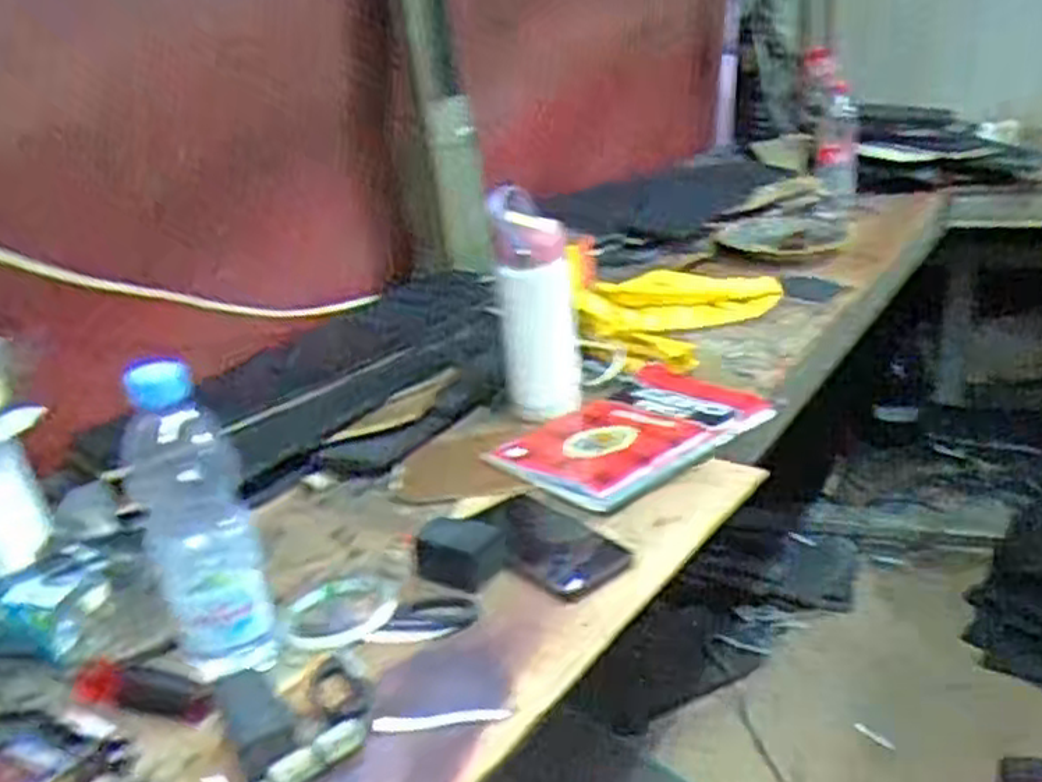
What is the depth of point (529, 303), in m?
0.996
